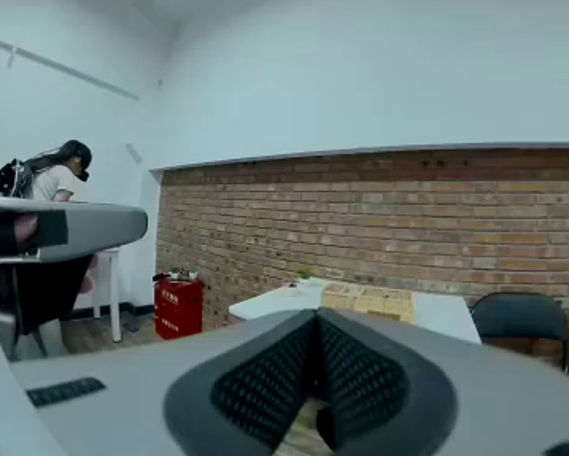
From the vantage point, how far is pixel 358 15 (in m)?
1.000

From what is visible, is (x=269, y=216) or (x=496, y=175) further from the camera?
(x=269, y=216)

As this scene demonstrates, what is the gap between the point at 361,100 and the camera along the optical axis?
1.017 metres

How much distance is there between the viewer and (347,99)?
41.68 inches

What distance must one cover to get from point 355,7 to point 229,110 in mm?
1055

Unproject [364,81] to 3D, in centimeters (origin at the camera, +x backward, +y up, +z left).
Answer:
(-100.4, 72.3, -39.0)

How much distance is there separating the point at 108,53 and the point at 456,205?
2980mm

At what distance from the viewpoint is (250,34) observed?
1453 mm

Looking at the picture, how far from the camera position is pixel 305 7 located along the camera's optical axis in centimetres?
119.1

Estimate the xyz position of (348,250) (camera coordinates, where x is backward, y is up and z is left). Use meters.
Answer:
(-1.208, -0.119, -0.328)

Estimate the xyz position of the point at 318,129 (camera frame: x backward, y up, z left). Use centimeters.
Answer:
(-114.7, 50.4, -16.9)

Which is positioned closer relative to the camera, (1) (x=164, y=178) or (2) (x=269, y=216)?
(2) (x=269, y=216)

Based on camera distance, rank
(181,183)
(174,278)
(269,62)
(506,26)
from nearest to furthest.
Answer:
(506,26) < (269,62) < (174,278) < (181,183)

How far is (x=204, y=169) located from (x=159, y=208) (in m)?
0.735

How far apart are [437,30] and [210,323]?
2352 mm

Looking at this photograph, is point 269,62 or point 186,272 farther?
point 186,272

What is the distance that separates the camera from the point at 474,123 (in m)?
0.745

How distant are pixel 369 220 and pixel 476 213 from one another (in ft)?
1.660

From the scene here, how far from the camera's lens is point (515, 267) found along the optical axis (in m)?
0.770

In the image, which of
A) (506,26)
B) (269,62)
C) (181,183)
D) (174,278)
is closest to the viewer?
(506,26)

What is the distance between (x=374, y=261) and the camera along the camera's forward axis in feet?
3.725

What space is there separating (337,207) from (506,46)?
1.172 m

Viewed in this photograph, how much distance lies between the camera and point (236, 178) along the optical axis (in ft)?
5.436
